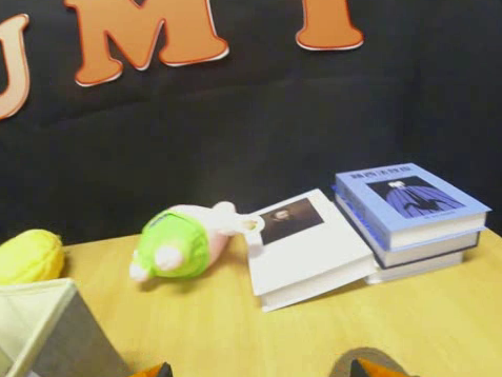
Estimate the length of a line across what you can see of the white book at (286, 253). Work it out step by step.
Real size ~ 15.8 cm
Edge pixels: (249, 267), (353, 228)
Apparent size = sqrt((353 - 249)**2 + (267 - 228)**2) = 111 px
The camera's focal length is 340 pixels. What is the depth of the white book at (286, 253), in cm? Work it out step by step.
Depth = focal length * real size / apparent size = 340 * 15.8 / 111 = 48.4 cm
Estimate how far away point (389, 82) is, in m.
0.678
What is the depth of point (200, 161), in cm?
73.8
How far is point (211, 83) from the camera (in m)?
0.664
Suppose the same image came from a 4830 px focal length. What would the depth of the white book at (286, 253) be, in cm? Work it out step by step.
Depth = focal length * real size / apparent size = 4830 * 15.8 / 111 = 687.5 cm
